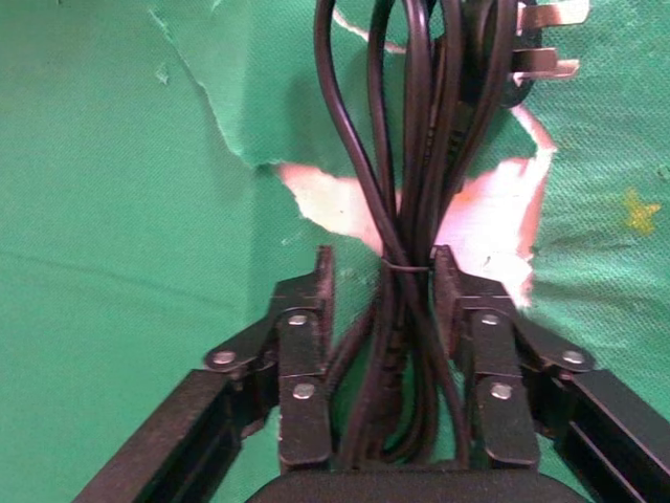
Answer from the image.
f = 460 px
Compute the depth of the spot at pixel (208, 82) in camera coordinates.
approx. 7.4 inches
The spot at pixel (604, 133) — depth?
approx. 5.8 inches
Say the depth of the spot at pixel (251, 272).
approx. 7.8 inches
What depth does the camera see the spot at pixel (668, 354) at?
approx. 5.8 inches
What distance separates the spot at pixel (660, 146) from the camera?
approx. 5.6 inches
How far is the spot at pixel (487, 209) from where the picture was taken?
approx. 6.3 inches
Estimate how far from the lens the spot at pixel (393, 376) is.
approx. 6.2 inches
